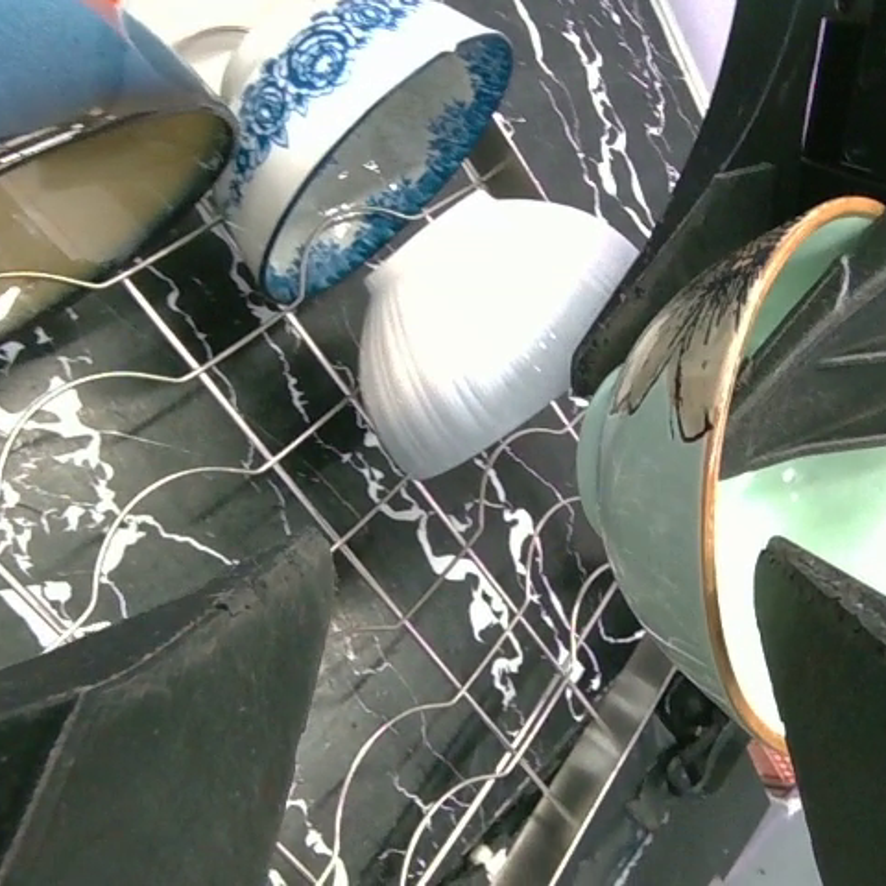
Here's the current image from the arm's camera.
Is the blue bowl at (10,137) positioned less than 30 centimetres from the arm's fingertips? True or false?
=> True
